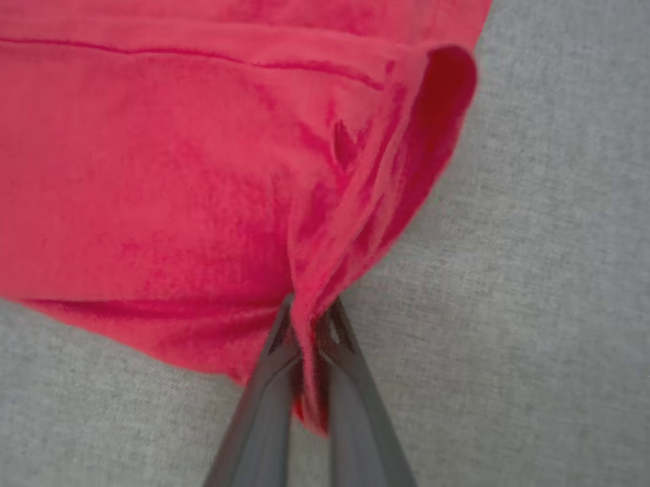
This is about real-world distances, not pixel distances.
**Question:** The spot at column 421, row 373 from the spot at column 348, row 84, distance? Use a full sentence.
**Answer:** The real-world distance between the spot at column 421, row 373 and the spot at column 348, row 84 is approximately 9.0 cm.

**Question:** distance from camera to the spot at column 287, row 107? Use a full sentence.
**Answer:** The depth of the spot at column 287, row 107 is 10.3 cm.

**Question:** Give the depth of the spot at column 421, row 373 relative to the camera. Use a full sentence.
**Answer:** Relative to the camera, the spot at column 421, row 373 sits at a depth of 10.1 cm.

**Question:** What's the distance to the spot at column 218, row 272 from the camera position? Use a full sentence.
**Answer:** The distance between the lens and the spot at column 218, row 272 is 10.0 cm.

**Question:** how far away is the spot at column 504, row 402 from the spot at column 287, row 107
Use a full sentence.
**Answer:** The Euclidean distance from the spot at column 287, row 107 to the spot at column 504, row 402 measures 10.9 cm.

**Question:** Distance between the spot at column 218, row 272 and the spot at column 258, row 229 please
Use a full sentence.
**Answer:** Between the spot at column 218, row 272 and the spot at column 258, row 229, the distance is 1.8 cm.

